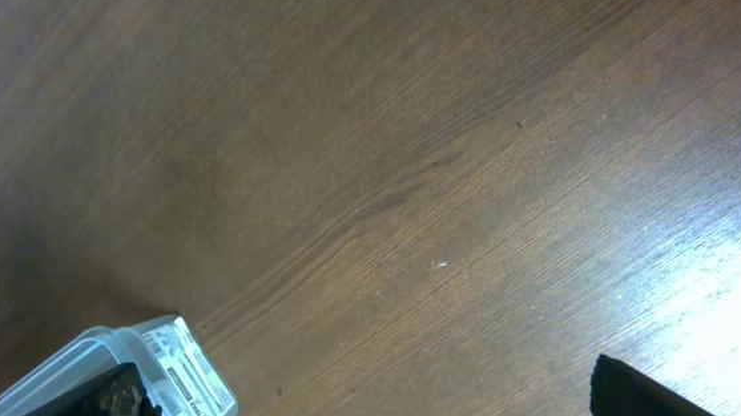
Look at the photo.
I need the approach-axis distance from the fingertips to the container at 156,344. 19.9 cm
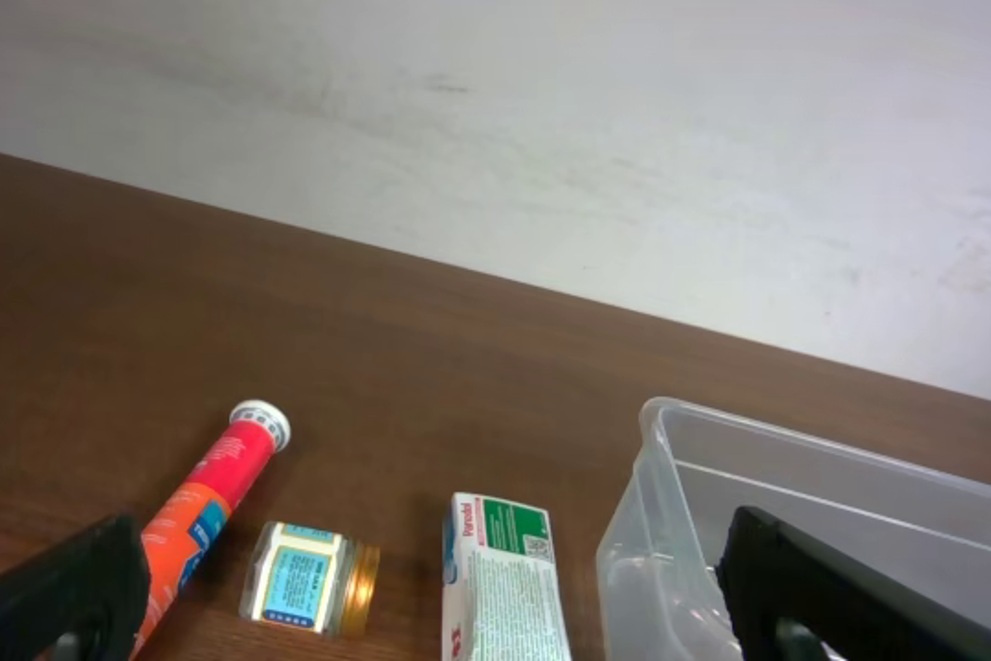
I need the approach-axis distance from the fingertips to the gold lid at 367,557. 11.4 cm
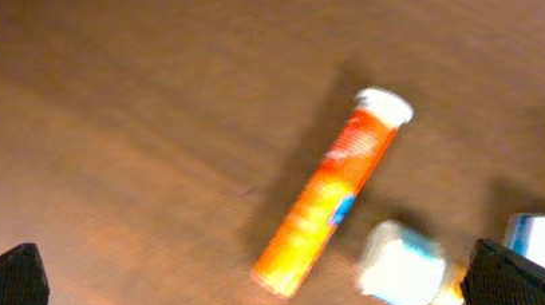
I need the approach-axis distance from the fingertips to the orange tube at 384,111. 17.5 cm
